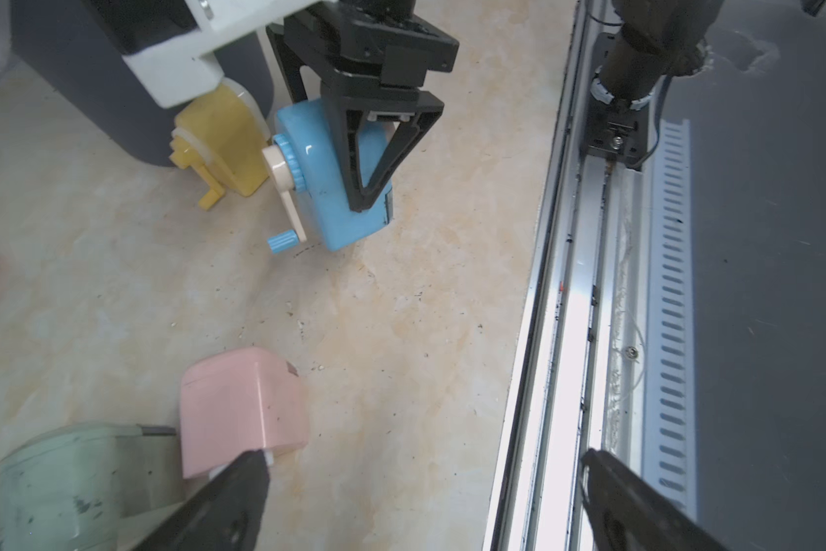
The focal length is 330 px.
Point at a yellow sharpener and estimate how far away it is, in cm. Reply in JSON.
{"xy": [227, 148], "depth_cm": 29.7}
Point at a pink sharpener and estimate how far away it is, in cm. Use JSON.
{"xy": [242, 409], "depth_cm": 19.4}
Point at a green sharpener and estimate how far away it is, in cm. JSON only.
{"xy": [74, 476], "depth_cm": 17.4}
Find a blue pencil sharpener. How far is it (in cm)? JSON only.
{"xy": [325, 190], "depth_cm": 19.9}
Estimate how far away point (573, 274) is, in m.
0.31
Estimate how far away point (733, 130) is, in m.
0.38
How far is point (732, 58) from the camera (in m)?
0.43
